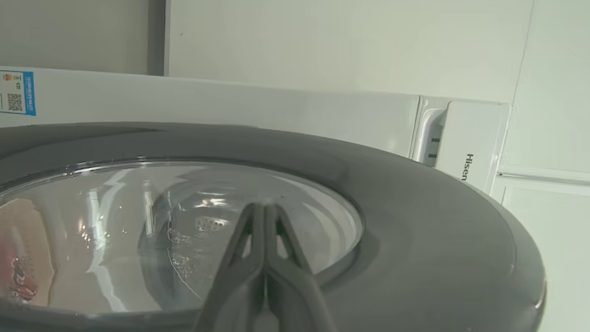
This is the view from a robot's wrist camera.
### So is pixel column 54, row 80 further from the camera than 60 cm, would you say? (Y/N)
N

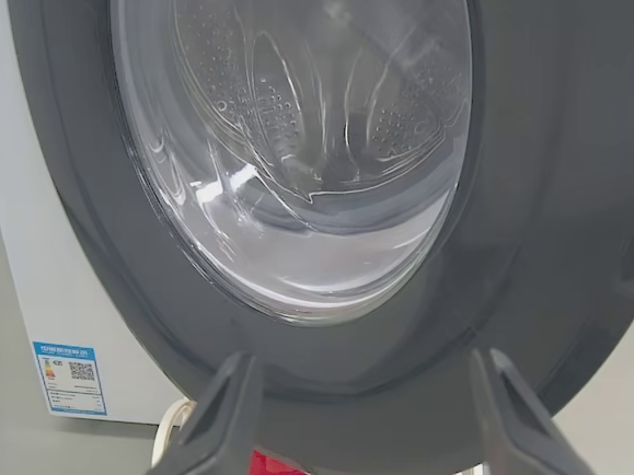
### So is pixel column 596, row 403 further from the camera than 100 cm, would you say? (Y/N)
N

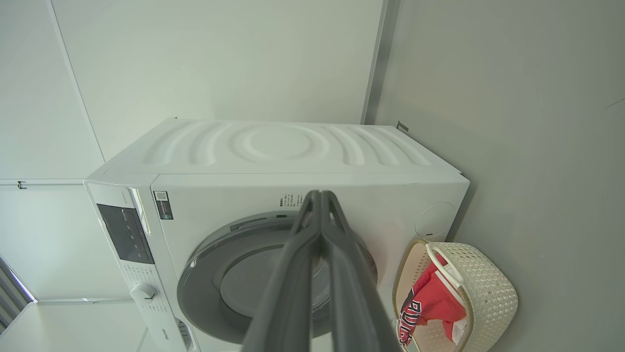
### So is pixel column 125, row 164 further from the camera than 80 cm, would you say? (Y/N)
N

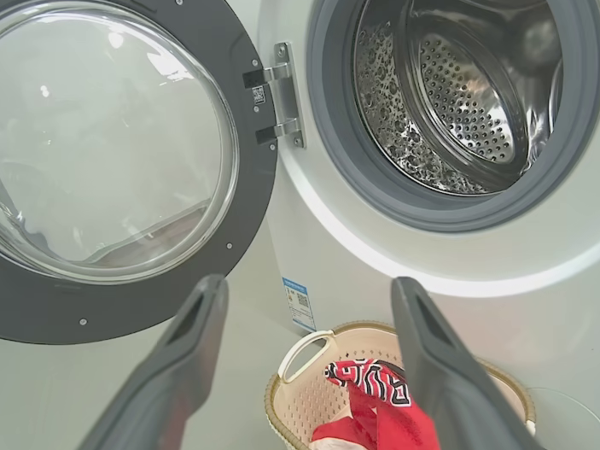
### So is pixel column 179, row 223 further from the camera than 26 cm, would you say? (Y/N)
Y

